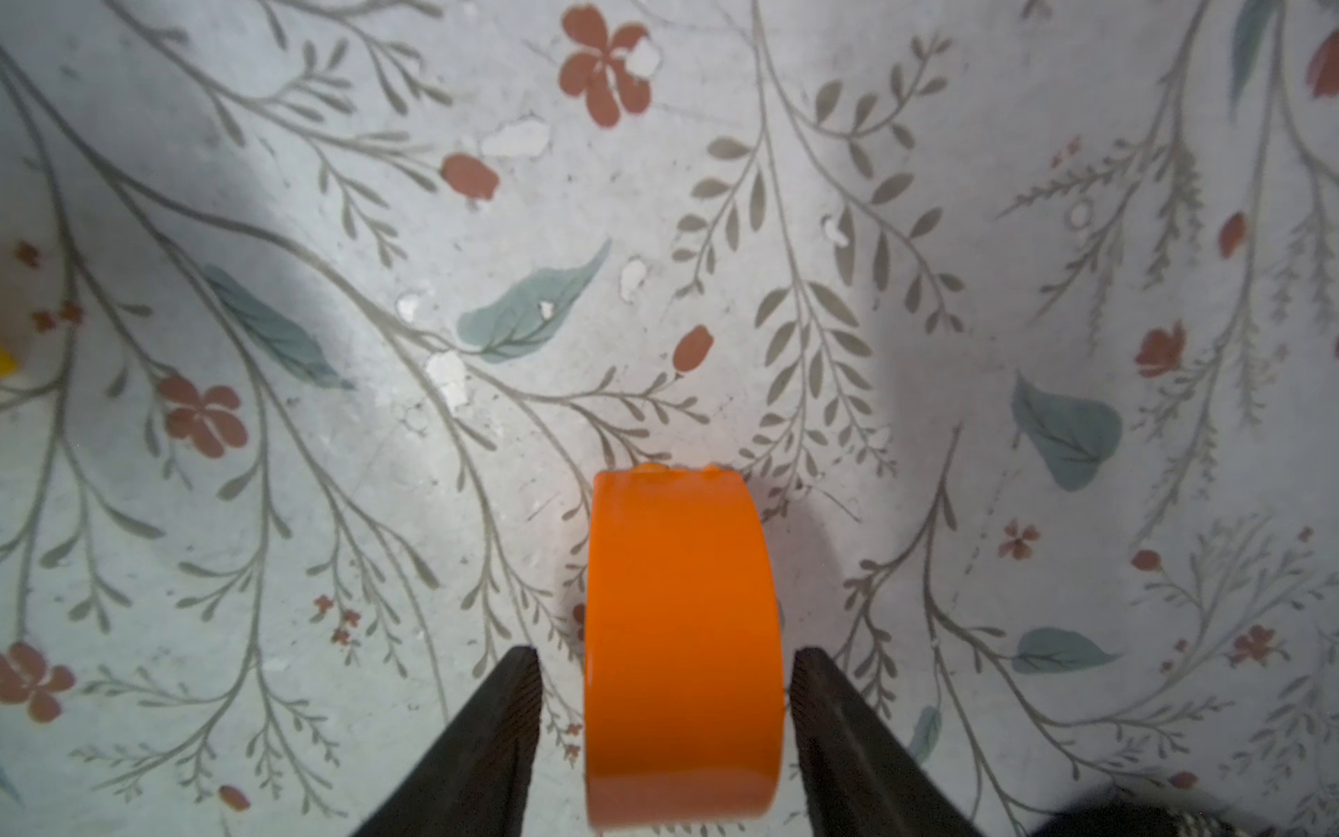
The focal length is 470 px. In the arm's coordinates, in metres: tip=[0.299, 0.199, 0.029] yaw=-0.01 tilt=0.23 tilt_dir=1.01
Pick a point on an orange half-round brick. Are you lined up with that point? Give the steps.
Orange half-round brick: pixel (682, 651)
Spot straight below the gripper: (667, 676)
Error right in the image ≈ 0.001 m
Error up in the image ≈ 0.019 m
Image right, in the arm's axes = (cos(yaw), sin(yaw)) = (cos(-0.01), sin(-0.01)) = (1.000, -0.010)
Image up, in the arm's axes = (-sin(yaw), cos(yaw)) = (0.010, 1.000)
Move = error right * image right + error up * image up = 0.001 * (1.000, -0.010) + 0.019 * (0.010, 1.000) = (0.001, 0.019) m
Goal = tip + move = (0.299, 0.199) + (0.001, 0.019) = (0.300, 0.218) m
Distance to move = sqrt(0.001^2 + 0.019^2) = 0.019 m
Lined up (within 0.02 m)? 0.019 < 0.02, so yes
